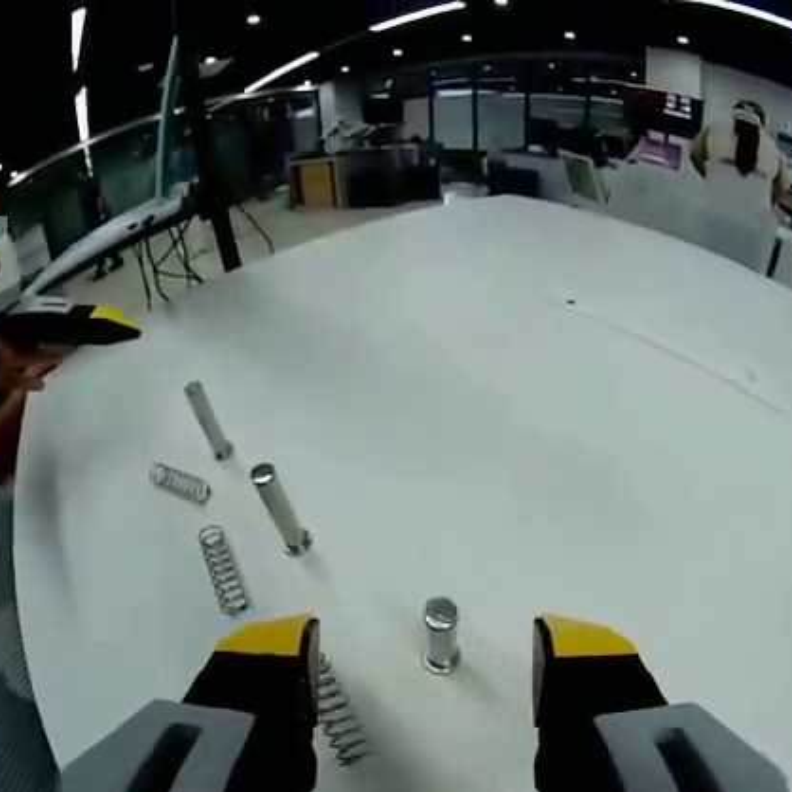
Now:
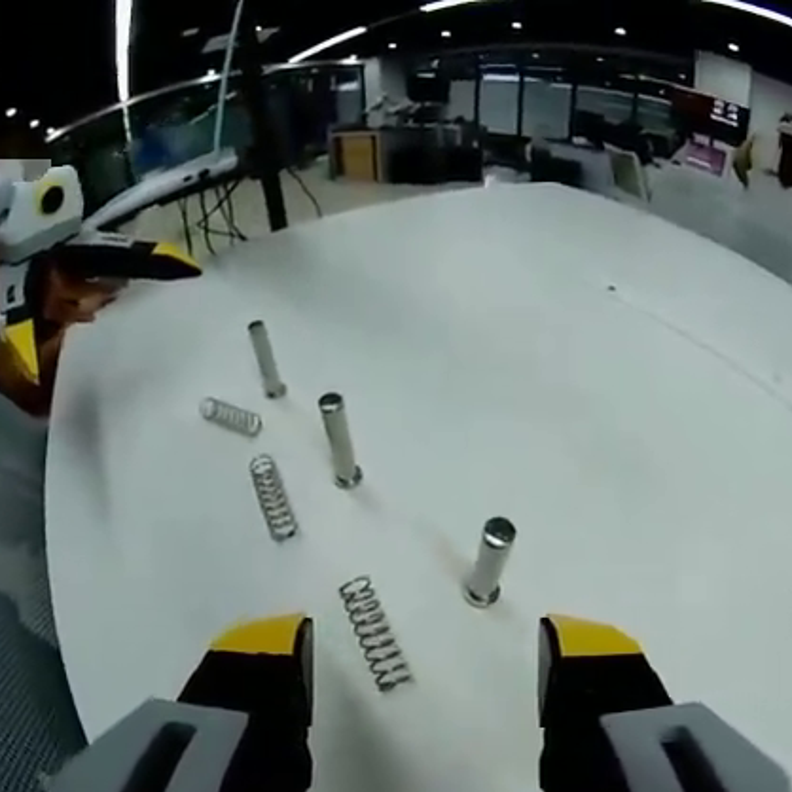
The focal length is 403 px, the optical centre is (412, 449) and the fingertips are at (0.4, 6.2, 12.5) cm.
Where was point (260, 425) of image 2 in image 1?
[208, 491]
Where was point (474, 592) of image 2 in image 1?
[433, 660]
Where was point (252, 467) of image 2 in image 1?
[202, 537]
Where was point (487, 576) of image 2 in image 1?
[443, 649]
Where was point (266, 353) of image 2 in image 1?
[208, 415]
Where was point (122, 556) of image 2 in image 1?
[86, 632]
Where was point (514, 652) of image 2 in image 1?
[480, 717]
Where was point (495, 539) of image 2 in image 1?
[437, 622]
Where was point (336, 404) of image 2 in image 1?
[269, 474]
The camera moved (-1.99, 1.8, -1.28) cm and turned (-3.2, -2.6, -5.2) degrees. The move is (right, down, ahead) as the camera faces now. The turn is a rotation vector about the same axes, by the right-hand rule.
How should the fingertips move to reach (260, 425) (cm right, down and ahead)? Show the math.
In image 1: (208, 491)
Lens distortion: too large to triangulate
Depth by eye ~ 25.1 cm
Right of the camera ~ -10.0 cm
Down from the camera ~ -1.6 cm
Offset = (right, down, depth) - fingertips = (-10.0, -1.6, 25.1) - (0.4, 6.2, 12.5) = (-10.4, -7.8, 12.6) cm
Would closing now pinch that exact spot? no
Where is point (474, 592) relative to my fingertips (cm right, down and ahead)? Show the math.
In image 1: (433, 660)
Lens distortion: too large to triangulate
Depth by eye ~ 16.9 cm
Right of the camera ~ 2.7 cm
Down from the camera ~ 6.3 cm
Offset = (right, down, depth) - fingertips = (2.7, 6.3, 16.9) - (0.4, 6.2, 12.5) = (2.3, 0.1, 4.4) cm
Would closing now pinch that exact spot? no
